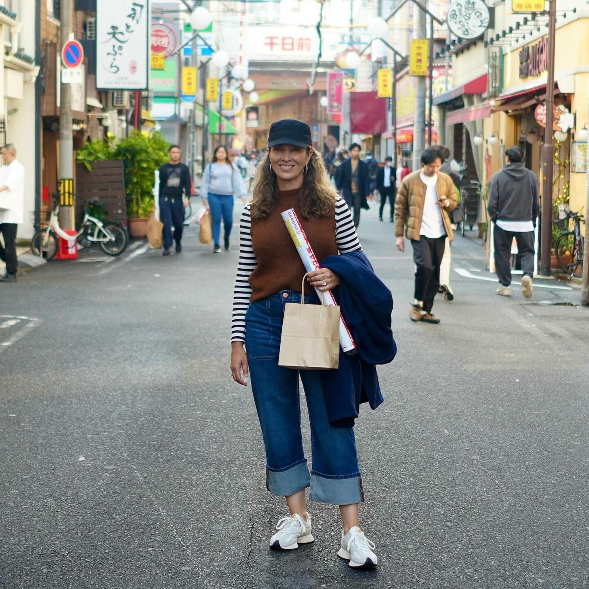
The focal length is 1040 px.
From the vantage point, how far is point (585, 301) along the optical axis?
1227cm

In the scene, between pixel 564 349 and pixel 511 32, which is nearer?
pixel 564 349

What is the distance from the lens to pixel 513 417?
6.75 meters

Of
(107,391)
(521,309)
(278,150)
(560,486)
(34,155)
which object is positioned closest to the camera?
(278,150)

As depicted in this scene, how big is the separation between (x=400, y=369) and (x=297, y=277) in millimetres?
4351

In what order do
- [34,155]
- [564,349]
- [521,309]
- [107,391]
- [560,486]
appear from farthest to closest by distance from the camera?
1. [34,155]
2. [521,309]
3. [564,349]
4. [107,391]
5. [560,486]

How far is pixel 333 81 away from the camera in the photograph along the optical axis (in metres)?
70.2

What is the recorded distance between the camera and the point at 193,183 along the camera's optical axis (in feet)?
152

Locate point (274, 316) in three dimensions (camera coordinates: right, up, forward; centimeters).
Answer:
(-8, -9, 414)

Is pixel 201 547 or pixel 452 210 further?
pixel 452 210

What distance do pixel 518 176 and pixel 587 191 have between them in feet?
2.81

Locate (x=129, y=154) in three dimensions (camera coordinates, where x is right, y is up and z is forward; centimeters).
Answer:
(-336, 285, 2127)

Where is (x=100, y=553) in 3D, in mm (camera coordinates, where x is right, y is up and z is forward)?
(-796, -1058, 4273)

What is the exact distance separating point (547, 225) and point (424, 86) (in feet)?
44.5

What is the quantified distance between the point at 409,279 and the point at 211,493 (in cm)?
989

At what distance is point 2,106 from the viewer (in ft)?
58.8

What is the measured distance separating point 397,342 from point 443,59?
1154 inches

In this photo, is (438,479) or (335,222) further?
(438,479)

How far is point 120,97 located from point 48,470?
80.0 ft

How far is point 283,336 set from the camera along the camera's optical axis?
399 cm

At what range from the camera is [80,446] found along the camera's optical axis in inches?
235

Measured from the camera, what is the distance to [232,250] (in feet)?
63.1

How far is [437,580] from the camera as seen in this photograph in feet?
13.1
